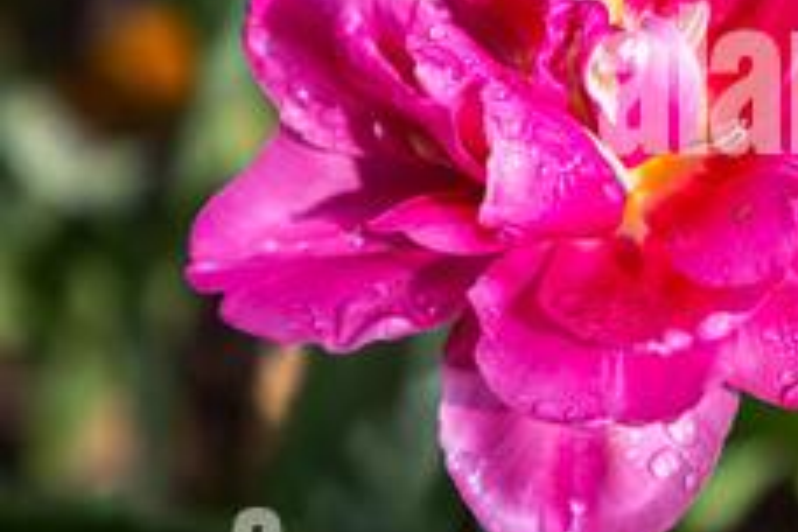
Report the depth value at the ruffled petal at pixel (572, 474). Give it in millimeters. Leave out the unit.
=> 394
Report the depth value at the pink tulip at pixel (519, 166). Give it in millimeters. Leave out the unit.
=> 380
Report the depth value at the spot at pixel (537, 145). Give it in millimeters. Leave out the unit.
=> 382
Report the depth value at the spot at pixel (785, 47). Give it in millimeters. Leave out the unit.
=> 403
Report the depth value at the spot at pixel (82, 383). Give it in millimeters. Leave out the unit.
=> 616
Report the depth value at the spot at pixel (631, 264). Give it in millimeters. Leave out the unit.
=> 398
